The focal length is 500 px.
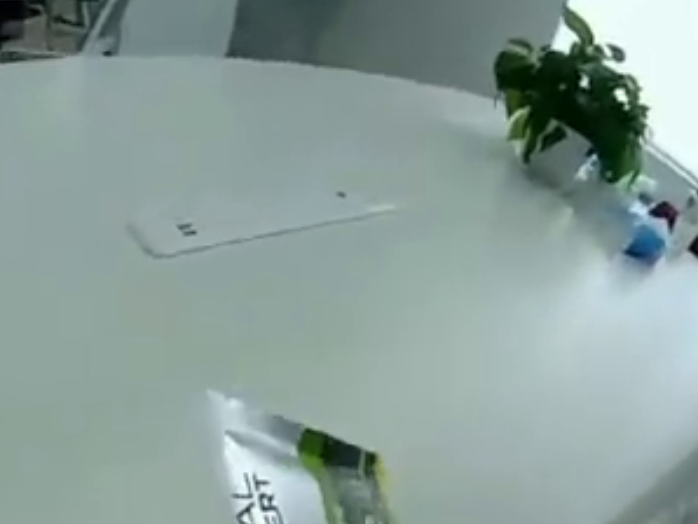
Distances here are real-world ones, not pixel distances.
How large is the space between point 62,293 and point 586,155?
943 millimetres

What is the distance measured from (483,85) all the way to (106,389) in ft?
8.889

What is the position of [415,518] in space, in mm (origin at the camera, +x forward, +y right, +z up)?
(249, 44, -139)

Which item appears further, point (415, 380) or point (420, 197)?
point (420, 197)

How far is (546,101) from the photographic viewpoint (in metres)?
0.900

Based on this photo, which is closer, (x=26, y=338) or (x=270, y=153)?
(x=26, y=338)

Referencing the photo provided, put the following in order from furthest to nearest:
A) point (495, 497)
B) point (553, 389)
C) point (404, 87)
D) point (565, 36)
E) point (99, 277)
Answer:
point (565, 36)
point (404, 87)
point (553, 389)
point (99, 277)
point (495, 497)

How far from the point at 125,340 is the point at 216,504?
12.0 centimetres

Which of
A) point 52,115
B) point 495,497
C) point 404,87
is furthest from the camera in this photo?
point 404,87

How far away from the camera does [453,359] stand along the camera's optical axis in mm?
377

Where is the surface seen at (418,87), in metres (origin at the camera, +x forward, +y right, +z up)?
(1.331, 0.211, 0.485)

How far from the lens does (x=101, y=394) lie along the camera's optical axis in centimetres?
23.9

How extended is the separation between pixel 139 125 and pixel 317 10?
298.7 centimetres

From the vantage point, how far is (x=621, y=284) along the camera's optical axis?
2.240 feet

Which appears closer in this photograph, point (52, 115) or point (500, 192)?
point (52, 115)

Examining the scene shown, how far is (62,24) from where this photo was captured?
233.8 cm

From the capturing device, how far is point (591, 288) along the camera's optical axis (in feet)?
1.998

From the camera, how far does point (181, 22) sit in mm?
2592

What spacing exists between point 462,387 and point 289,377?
135 mm

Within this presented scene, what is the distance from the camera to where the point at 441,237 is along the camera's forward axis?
0.546m

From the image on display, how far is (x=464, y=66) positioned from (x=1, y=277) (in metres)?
2.739

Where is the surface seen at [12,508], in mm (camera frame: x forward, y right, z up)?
(166, -148, -113)

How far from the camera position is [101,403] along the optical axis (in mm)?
234
